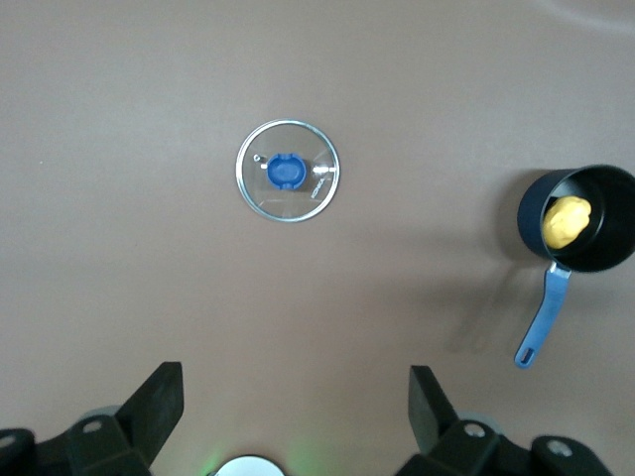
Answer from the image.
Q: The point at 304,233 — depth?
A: 67.2 cm
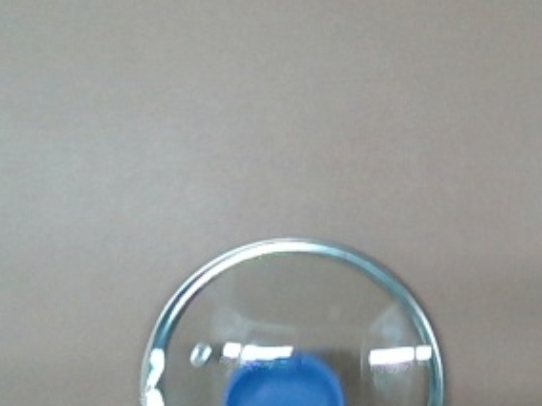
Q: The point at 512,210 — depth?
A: 40.9 cm
